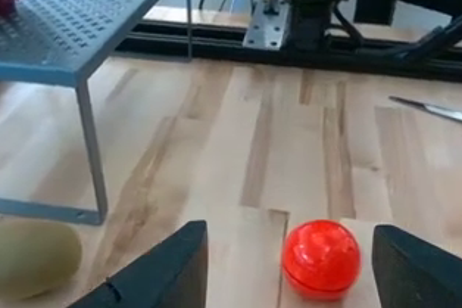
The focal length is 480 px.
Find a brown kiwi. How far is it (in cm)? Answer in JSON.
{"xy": [24, 252], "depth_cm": 30.1}
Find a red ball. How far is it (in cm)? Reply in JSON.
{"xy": [321, 260], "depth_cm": 31.4}
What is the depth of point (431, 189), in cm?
43.6
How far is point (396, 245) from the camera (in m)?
0.093
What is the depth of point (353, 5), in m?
0.905
